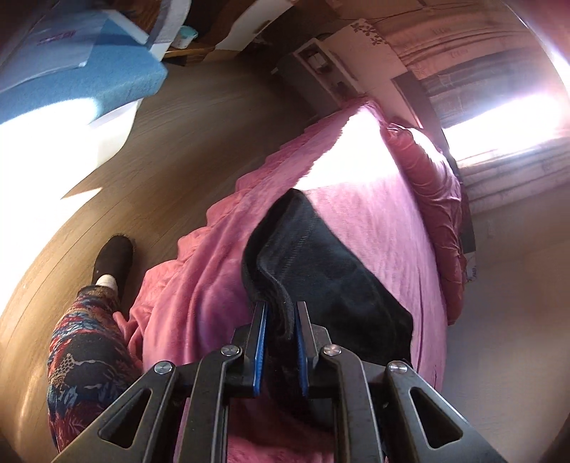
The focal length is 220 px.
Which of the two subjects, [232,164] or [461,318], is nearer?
[232,164]

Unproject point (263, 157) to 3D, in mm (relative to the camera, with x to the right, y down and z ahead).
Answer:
(-78, -419, 931)

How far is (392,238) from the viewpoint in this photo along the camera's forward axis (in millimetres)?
485

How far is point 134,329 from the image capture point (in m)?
0.243

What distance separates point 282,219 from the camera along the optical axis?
21.5 cm

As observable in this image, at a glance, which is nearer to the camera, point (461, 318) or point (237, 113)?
point (237, 113)

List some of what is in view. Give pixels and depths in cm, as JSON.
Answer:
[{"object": "wooden floor", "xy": [177, 118], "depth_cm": 66.8}, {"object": "pants", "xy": [331, 270], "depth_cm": 24.1}]

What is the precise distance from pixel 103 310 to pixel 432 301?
1.109 metres

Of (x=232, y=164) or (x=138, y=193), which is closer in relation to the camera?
(x=138, y=193)

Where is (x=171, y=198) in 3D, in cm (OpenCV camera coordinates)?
(-34.1, -15.8, 60.5)

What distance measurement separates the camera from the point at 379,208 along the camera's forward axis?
480mm

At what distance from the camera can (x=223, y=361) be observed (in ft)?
0.224

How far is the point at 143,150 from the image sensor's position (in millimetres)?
558

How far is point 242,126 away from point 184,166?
402 mm

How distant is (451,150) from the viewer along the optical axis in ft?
4.201

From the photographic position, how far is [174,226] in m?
0.594

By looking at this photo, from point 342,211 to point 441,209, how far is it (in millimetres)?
1050

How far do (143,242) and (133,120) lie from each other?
0.338m
